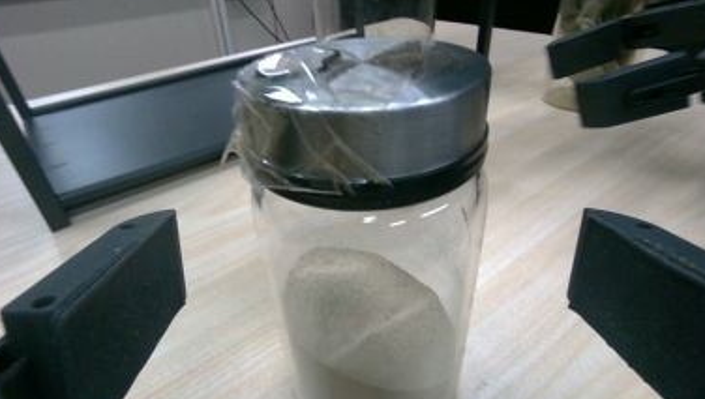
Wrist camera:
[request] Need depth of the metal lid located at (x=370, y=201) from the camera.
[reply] Around 75 millimeters
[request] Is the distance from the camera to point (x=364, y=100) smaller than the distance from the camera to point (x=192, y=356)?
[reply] Yes
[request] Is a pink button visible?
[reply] No
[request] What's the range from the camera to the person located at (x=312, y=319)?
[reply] Not in view
